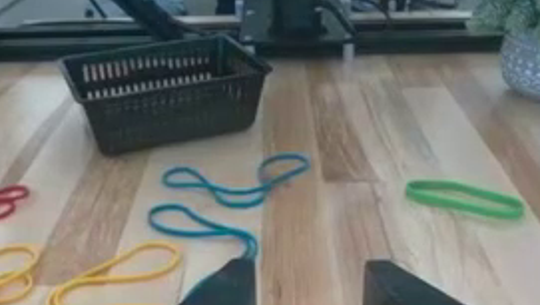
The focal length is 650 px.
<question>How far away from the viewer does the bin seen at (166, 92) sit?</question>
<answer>about 49.1 cm</answer>
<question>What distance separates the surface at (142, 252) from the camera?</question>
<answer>about 38.5 cm</answer>
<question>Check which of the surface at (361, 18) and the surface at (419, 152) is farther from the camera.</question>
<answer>the surface at (361, 18)</answer>
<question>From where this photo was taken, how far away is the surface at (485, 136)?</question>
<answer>about 52.5 cm</answer>
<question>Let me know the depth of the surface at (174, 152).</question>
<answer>about 50.5 cm</answer>
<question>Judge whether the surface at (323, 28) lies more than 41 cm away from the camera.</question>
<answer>yes</answer>
